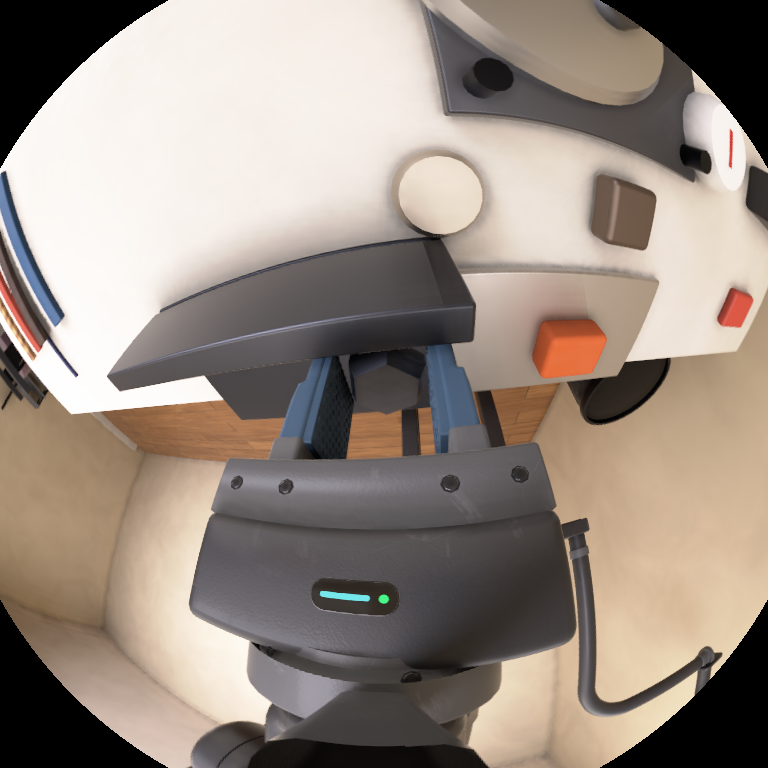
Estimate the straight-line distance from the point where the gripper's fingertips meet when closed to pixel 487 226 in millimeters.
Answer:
119

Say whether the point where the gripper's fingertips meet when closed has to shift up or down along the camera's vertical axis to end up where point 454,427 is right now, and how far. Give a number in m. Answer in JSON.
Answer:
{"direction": "down", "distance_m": 0.019}

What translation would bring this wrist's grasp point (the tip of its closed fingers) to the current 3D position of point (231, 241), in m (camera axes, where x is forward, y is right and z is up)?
(0.019, -0.111, 0.097)

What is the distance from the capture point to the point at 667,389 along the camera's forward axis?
510 mm

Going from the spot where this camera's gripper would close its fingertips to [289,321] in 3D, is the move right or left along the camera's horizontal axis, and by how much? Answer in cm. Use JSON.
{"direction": "left", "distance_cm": 4.1}

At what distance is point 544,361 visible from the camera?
187 mm

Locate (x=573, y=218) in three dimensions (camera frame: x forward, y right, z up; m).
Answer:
(0.127, 0.134, 0.117)

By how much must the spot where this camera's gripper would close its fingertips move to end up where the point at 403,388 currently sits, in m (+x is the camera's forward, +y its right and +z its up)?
(-0.008, 0.008, -0.008)

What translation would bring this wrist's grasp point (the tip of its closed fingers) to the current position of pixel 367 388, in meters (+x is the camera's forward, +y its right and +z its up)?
(-0.008, -0.009, -0.008)

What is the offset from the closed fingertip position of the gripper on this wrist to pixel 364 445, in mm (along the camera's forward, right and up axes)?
(1726, -140, -445)

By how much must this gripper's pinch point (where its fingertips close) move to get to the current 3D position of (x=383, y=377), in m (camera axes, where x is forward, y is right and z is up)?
(-0.013, -0.001, -0.003)

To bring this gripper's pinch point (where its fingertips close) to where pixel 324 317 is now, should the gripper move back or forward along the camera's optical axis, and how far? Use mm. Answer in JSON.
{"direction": "back", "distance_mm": 30}

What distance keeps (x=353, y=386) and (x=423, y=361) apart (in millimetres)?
35

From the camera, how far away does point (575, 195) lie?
114 mm

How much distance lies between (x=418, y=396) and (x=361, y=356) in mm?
34

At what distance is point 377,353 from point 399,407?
1.24 inches

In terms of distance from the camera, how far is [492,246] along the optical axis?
0.506 feet

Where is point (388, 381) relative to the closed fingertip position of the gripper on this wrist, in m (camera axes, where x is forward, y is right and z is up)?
(-0.011, 0.001, -0.004)

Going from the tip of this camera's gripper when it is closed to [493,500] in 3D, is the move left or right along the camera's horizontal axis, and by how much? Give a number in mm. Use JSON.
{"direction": "right", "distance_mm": 24}

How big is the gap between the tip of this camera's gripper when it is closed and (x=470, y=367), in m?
0.125
